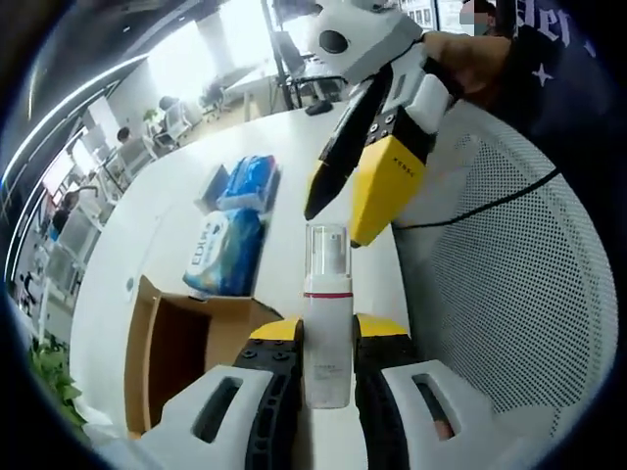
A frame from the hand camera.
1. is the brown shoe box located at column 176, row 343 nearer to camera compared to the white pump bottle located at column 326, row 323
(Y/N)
N.
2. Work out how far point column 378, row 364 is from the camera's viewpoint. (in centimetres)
From the viewpoint of this photo, point column 378, row 364 is 6.3 centimetres away.
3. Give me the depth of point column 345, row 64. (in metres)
Point column 345, row 64 lies at roughly 0.123 metres from the camera.
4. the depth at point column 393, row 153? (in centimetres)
Looking through the camera, point column 393, row 153 is about 7.7 centimetres away.
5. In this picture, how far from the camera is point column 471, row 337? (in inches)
The depth of point column 471, row 337 is 5.8 inches.
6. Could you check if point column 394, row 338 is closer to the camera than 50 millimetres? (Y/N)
N.
